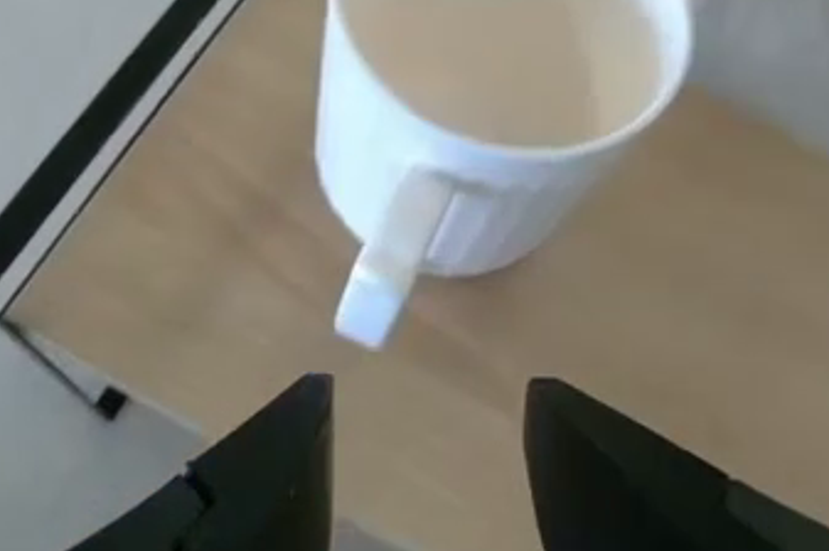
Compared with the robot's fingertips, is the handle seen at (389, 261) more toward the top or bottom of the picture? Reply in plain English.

The handle seen at (389, 261) is nearer the top of the picture than the robot's fingertips.

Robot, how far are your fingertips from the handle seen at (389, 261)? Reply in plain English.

I'd put it at 2.5 inches.

